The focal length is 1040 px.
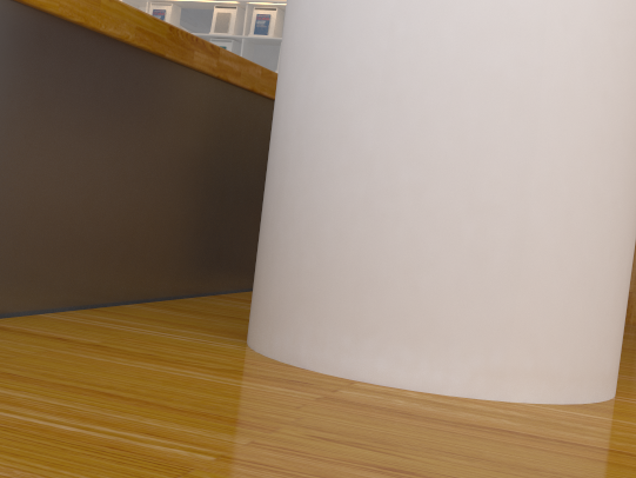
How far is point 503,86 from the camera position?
1.03 metres

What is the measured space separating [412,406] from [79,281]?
58 centimetres

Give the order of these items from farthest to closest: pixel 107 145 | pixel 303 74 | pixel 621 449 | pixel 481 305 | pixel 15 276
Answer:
pixel 107 145 → pixel 15 276 → pixel 303 74 → pixel 481 305 → pixel 621 449

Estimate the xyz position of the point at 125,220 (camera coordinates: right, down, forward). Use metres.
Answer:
(-0.27, -0.03, 1.46)

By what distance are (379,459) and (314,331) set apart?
0.37 meters

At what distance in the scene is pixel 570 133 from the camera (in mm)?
1051

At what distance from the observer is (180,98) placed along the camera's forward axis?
5.20 ft

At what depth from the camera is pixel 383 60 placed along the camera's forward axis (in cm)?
105

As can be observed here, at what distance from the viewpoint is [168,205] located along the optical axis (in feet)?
5.22

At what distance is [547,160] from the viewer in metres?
1.04

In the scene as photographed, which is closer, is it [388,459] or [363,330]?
[388,459]

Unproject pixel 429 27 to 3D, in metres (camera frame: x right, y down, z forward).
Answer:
(0.11, -0.21, 1.04)

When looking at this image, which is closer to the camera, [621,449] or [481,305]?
[621,449]

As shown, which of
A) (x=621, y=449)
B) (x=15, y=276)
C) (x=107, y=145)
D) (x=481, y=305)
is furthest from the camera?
(x=107, y=145)

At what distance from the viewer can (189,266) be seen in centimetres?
169

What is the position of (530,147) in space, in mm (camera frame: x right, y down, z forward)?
(207, -89, 1038)

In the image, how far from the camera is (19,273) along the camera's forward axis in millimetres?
1224

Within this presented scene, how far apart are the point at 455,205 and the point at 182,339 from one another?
363mm

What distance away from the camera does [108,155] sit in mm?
1396

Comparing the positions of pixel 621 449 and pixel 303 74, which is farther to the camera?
pixel 303 74

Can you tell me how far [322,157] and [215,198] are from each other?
0.69 meters

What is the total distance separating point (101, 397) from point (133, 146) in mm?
699

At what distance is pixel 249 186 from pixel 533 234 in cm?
93
